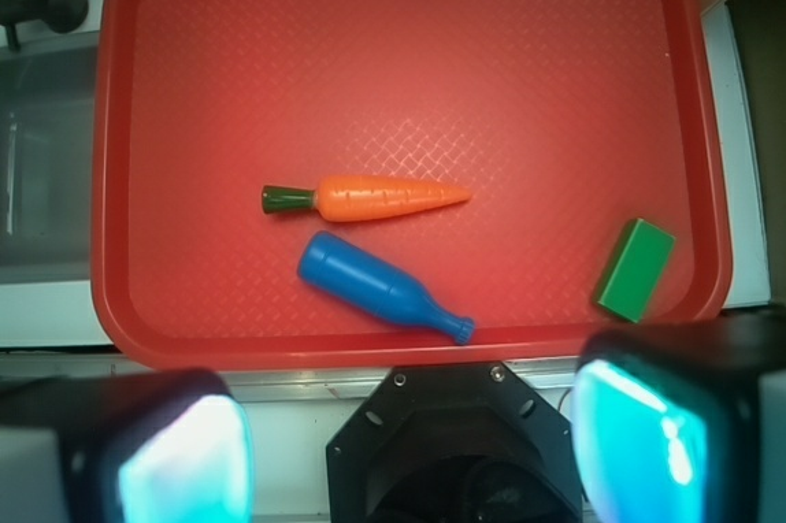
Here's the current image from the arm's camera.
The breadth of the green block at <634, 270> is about 0.034m.
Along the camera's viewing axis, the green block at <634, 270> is 0.288m out.
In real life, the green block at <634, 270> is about 0.064m long.
